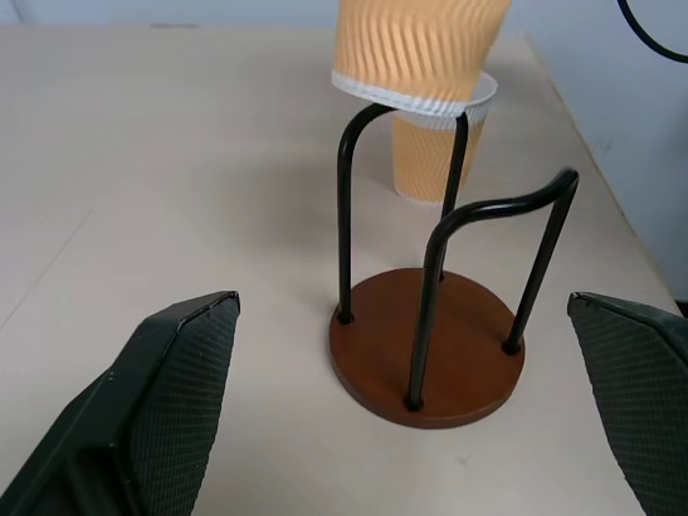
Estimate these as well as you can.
Which is closer: the spot at pixel 369,307, the spot at pixel 305,451? Answer: The spot at pixel 305,451 sits closer.
What's the camera's distance to the spot at pixel 503,307? Answer: I'd say 27.8 cm.
Quick one: depth of the spot at pixel 3,342? Answer: Close to 27.7 cm.
Please estimate how far the spot at pixel 369,307 lies from the spot at pixel 305,451. Answer: About 8.8 cm, straight-line.
